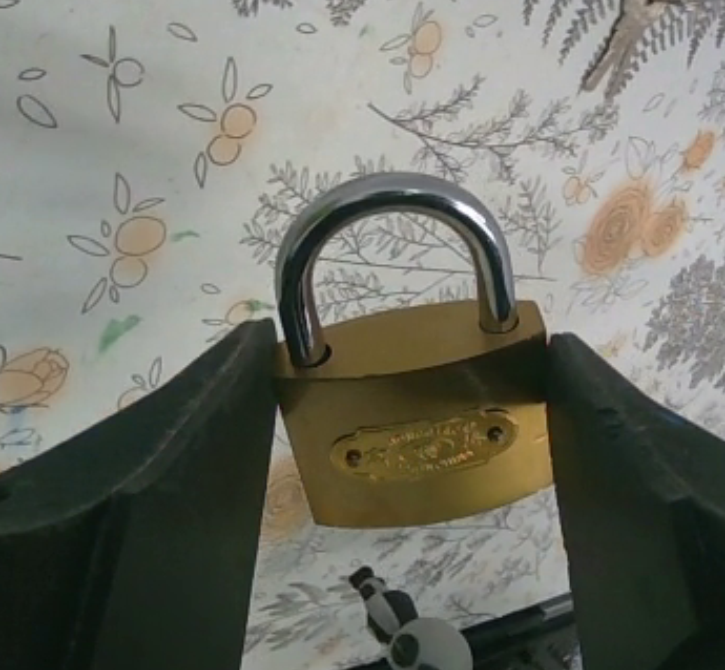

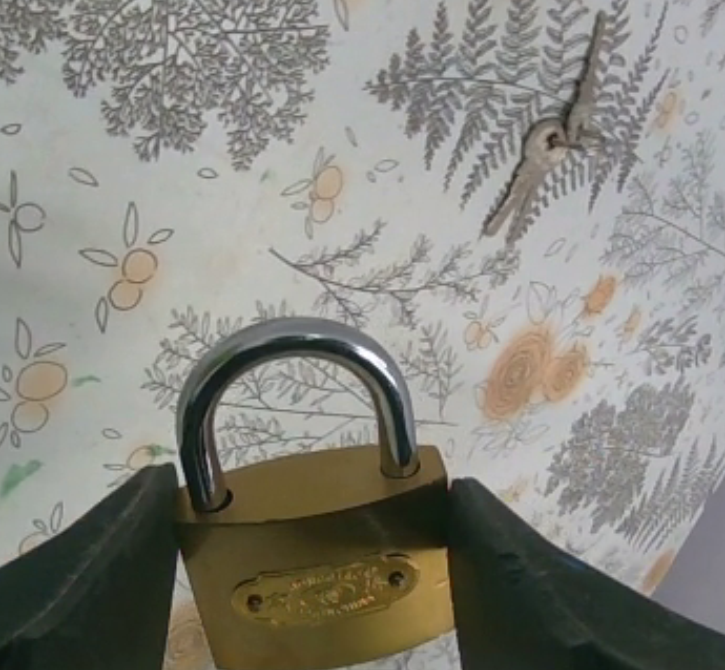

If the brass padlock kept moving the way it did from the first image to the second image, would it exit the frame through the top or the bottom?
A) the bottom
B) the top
A)
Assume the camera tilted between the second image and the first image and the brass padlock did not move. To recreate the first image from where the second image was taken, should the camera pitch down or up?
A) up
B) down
B)
